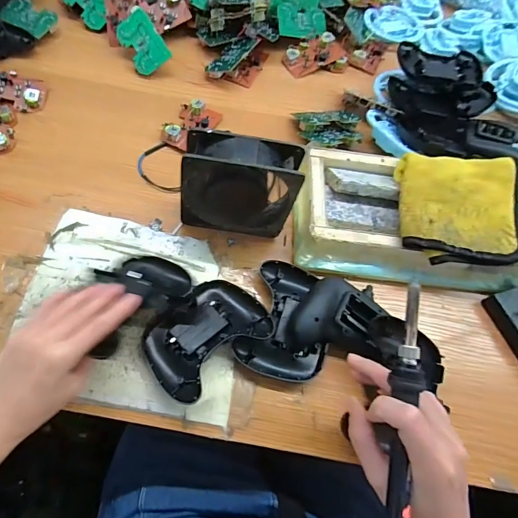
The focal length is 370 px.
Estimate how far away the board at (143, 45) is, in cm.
55.4
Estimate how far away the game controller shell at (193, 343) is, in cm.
36.9
